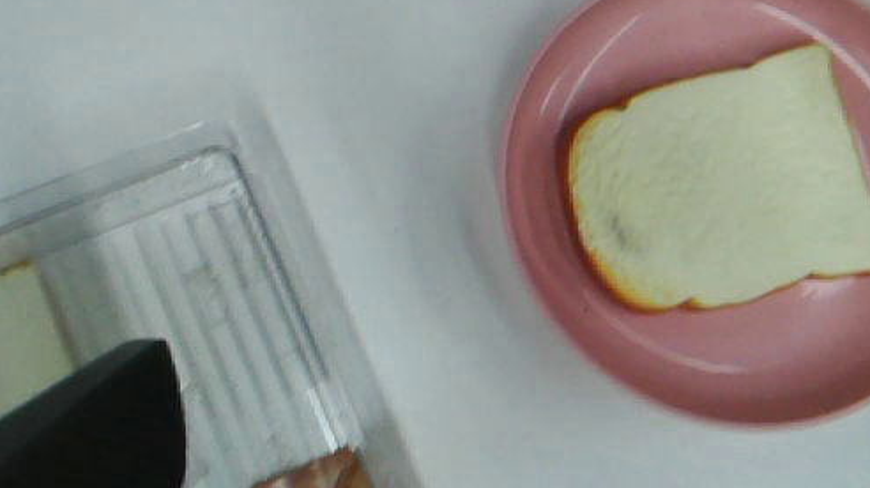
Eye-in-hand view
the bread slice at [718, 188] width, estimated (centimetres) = 12.8
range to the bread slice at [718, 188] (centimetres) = 37.7
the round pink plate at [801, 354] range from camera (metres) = 0.388
